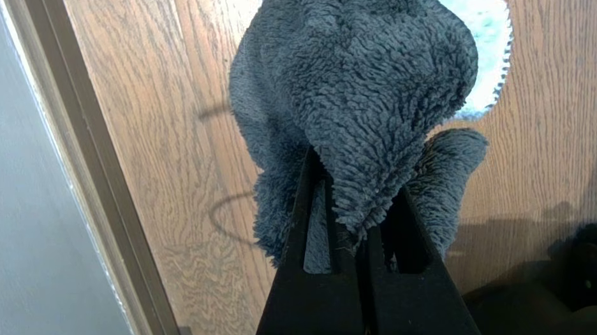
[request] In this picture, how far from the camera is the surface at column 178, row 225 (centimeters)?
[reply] Roughly 55.1 centimeters from the viewpoint.
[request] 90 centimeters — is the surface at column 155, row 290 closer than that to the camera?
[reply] yes
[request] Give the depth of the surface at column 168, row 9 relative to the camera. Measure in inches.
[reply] Maybe 17.4 inches.
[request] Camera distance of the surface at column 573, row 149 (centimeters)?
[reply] It's 47.9 centimeters away.
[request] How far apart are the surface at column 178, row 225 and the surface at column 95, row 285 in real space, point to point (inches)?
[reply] I'd say 4.7 inches.
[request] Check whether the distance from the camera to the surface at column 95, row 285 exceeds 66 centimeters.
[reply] no
